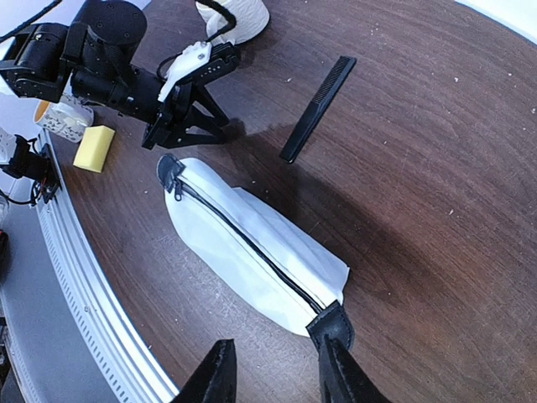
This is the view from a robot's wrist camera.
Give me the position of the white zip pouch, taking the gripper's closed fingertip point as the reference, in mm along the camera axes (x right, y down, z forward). 4, -6, 100
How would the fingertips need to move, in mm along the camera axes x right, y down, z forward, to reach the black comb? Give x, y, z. 82, -214, 252
